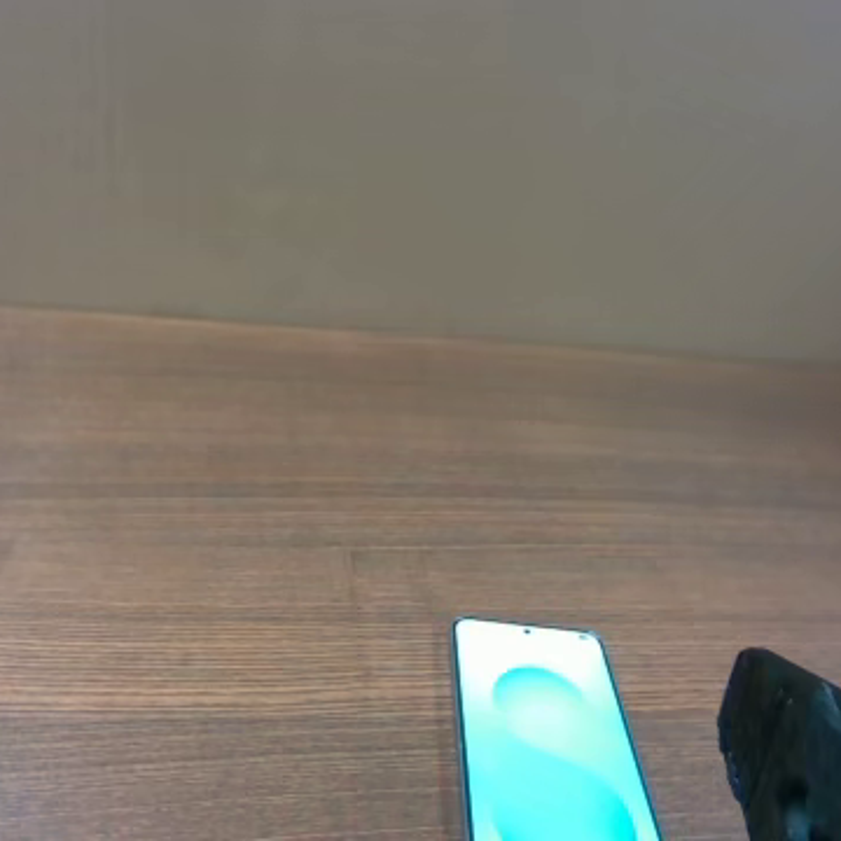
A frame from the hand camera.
Q1. From the wrist camera view, is the phone on the gripper's left side? Reply YES or NO.
A1. NO

Q2. Quick check: fingertips to the phone, along the approach axis, how far? No need to be exact. Reply in plain English.
A2. Approx. 0.13 m.

Q3. How far above or below the gripper's pointing line does the phone sit in the in-hand camera? No need to be exact. Reply in plain English.
A3. Target offset 0.17 m down.

